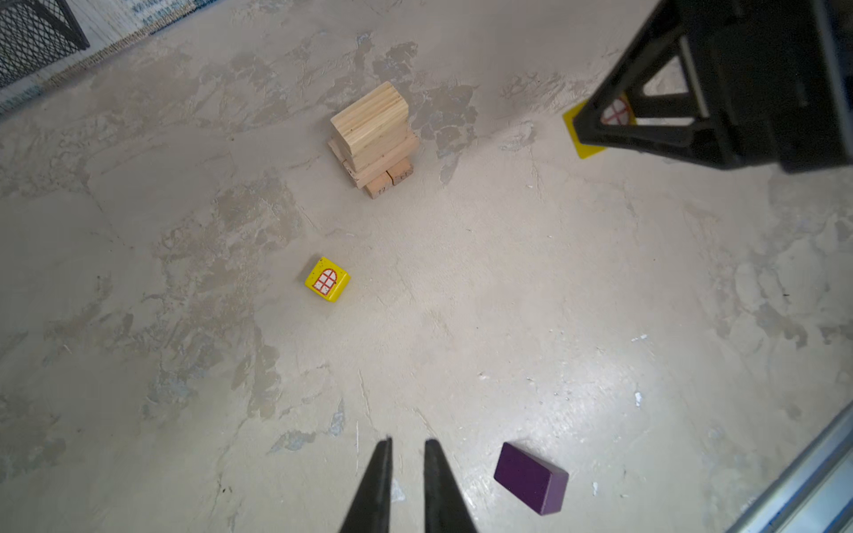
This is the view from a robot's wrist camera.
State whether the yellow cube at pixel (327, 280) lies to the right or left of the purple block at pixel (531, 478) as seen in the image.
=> Left
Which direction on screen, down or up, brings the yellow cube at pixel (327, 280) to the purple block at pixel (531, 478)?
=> Down
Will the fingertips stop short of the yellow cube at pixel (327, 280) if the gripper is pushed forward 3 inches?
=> Yes
